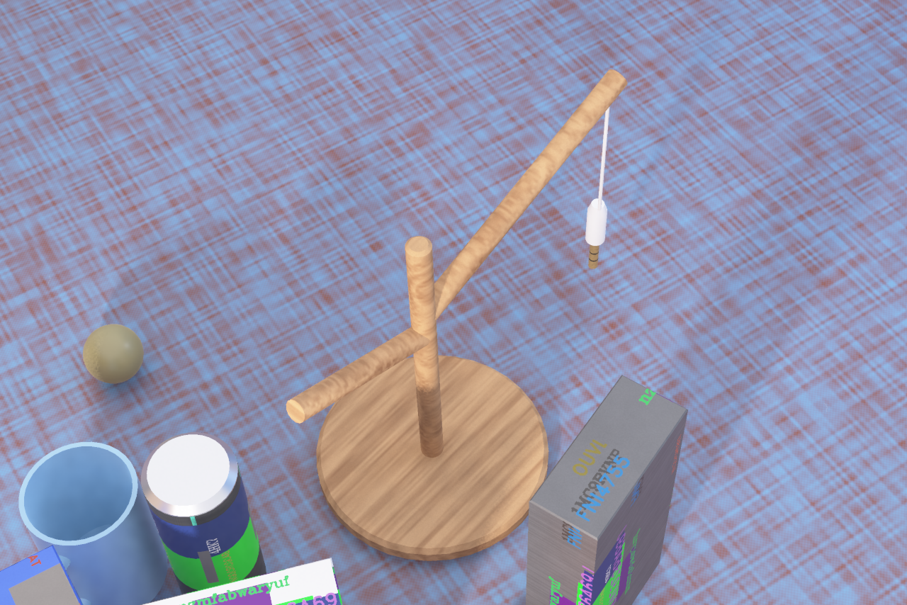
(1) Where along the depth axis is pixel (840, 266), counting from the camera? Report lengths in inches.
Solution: 41.6
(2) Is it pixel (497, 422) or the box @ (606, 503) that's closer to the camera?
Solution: box @ (606, 503)
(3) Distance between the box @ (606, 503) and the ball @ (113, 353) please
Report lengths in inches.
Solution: 15.2
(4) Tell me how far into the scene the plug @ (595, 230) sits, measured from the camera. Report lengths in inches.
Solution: 38.4
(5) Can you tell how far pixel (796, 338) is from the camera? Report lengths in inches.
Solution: 40.2
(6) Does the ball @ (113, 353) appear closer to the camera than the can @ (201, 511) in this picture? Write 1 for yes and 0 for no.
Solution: 0
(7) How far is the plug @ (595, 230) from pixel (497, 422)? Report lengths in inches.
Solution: 5.5
